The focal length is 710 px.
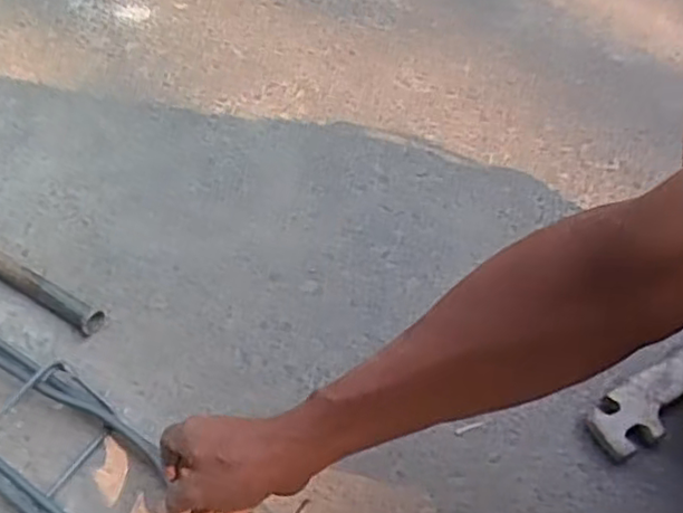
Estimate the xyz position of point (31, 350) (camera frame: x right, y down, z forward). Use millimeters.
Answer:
(-299, 90, 668)

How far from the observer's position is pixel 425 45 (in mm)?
1021

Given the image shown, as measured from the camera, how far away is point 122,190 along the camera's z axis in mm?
806

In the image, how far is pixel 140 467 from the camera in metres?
0.600

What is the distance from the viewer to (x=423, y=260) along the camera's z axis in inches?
29.86

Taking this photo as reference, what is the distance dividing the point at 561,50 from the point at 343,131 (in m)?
0.366

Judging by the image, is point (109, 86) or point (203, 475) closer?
point (203, 475)

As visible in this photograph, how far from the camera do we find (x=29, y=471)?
1.959 ft

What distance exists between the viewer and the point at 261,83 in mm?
937

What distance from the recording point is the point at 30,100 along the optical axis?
0.903 metres

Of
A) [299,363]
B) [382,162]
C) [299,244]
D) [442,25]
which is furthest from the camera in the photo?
[442,25]

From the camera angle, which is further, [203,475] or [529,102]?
[529,102]

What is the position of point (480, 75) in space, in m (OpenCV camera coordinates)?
(0.185, -0.243, 0.976)

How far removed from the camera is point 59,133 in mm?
864

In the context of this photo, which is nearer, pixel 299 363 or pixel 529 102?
pixel 299 363

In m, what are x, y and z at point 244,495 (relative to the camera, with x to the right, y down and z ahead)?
(-0.064, 0.157, 0.469)

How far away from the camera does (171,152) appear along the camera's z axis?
2.775 feet

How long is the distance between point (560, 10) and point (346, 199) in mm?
547

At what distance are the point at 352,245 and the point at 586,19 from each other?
1.911 ft

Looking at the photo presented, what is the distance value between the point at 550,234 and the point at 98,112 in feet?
2.187

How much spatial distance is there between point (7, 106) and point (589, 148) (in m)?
0.733

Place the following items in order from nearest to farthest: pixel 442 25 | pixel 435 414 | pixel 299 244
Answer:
1. pixel 435 414
2. pixel 299 244
3. pixel 442 25

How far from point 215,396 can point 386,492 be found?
0.174 metres
